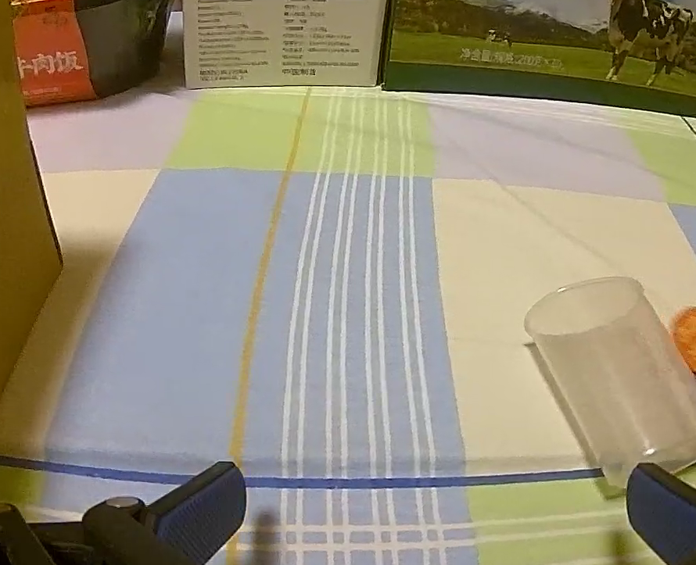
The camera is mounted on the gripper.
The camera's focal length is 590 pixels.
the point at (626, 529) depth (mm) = 165
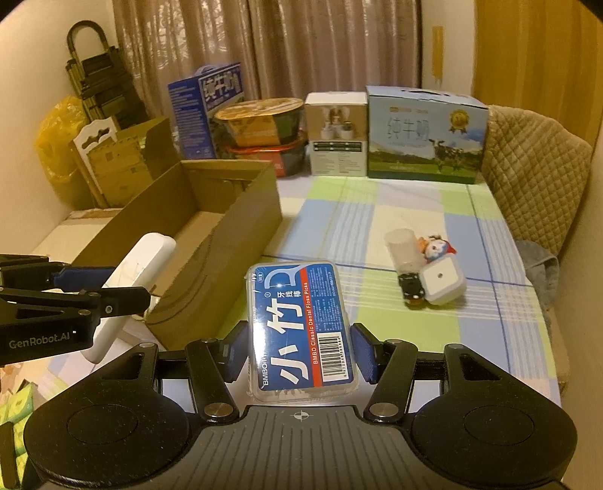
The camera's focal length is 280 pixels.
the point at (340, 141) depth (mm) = 581
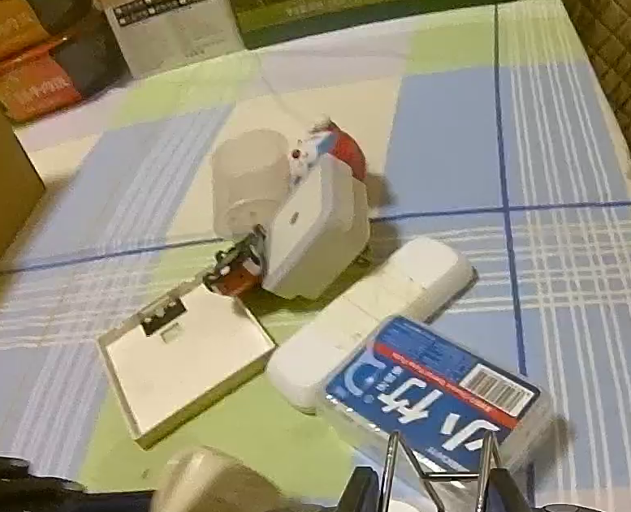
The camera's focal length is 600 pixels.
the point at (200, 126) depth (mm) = 507
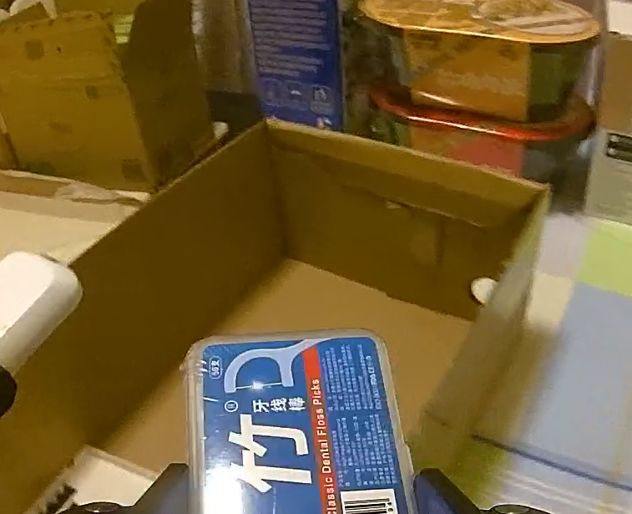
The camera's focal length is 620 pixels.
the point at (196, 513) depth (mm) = 121
